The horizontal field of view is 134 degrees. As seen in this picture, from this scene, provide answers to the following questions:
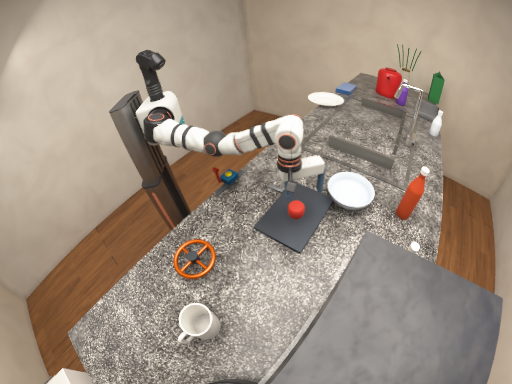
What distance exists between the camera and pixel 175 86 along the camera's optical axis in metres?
2.16

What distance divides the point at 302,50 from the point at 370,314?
9.266 ft

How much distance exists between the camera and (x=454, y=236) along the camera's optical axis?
1.44 meters

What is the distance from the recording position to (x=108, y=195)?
2.01 metres

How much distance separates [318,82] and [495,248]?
286.4 cm

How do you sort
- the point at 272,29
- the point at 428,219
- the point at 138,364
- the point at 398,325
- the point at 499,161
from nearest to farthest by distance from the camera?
1. the point at 398,325
2. the point at 138,364
3. the point at 428,219
4. the point at 499,161
5. the point at 272,29

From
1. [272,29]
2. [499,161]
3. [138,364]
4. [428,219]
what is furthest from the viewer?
[272,29]

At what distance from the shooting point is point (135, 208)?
2.12 m

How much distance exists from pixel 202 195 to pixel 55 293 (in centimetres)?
197.5

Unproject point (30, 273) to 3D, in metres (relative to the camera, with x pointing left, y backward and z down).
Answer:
(2.443, -1.326, 0.883)

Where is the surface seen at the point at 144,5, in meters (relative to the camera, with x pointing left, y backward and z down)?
(1.087, -1.373, -1.819)

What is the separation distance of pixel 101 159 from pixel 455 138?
149.37 inches

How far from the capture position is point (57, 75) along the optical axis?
109.8cm

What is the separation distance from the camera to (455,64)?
121.9cm

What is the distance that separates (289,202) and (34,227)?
2.38 meters

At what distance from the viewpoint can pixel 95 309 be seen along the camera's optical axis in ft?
1.73

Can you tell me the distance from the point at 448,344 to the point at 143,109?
107.7 cm

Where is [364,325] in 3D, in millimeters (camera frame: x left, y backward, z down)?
(-139, -219, 171)

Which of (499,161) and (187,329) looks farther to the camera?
(499,161)

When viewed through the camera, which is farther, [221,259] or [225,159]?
[225,159]

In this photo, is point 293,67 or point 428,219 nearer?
point 428,219

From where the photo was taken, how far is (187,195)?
2.18 metres

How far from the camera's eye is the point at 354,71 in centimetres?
205.2
